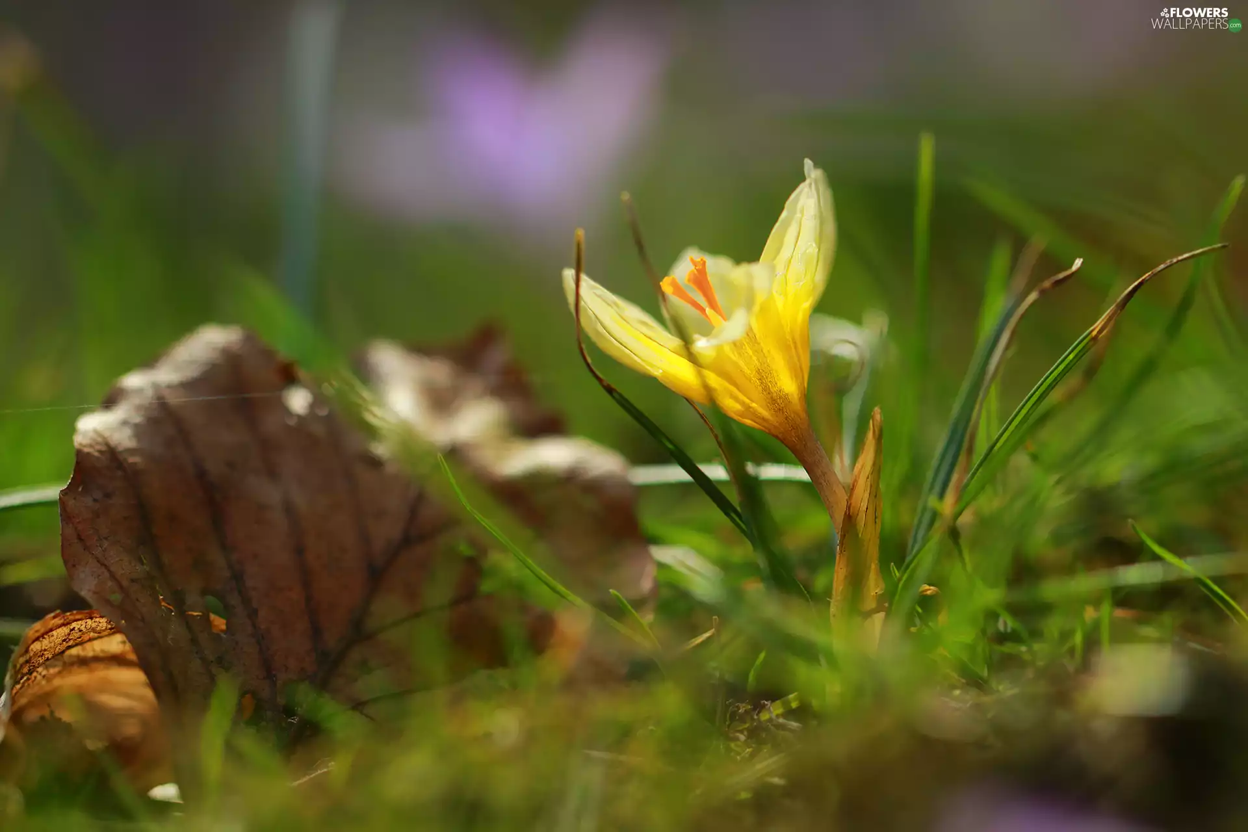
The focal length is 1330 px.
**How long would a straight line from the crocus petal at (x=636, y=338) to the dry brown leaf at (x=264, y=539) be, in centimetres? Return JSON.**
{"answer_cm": 6.1}

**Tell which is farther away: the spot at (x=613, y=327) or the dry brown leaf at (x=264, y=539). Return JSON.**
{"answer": "dry brown leaf at (x=264, y=539)"}

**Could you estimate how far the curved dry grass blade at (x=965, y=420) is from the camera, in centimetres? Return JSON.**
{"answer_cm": 16.5}

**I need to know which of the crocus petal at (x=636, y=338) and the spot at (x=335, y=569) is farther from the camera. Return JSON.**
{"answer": "spot at (x=335, y=569)"}

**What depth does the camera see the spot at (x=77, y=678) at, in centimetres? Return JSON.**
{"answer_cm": 16.7}

